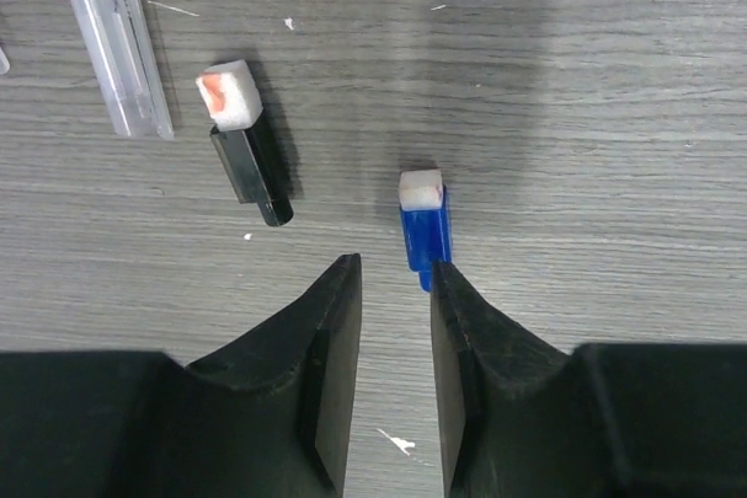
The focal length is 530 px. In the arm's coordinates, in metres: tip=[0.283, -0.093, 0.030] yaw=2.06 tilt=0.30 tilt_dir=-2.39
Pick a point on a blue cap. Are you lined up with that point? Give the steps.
Blue cap: pixel (426, 224)
Going straight down, the gripper lands at: (399, 230)
Error right in the picture ~ 0.008 m
Error up in the picture ~ 0.011 m
Picture right, in the arm's axes = (cos(yaw), sin(yaw)) = (cos(2.06), sin(2.06)) = (-0.470, 0.883)
Picture up, in the arm's axes = (-sin(yaw), cos(yaw)) = (-0.883, -0.470)
Move = error right * picture right + error up * picture up = 0.008 * (-0.470, 0.883) + 0.011 * (-0.883, -0.470) = (-0.013, 0.002) m
New position = tip + move = (0.283, -0.093) + (-0.013, 0.002) = (0.270, -0.091) m
Length of the move = sqrt((-0.013)**2 + 0.002**2) = 0.013 m
Lined up (within 0.02 m)? 0.013 < 0.02, so yes
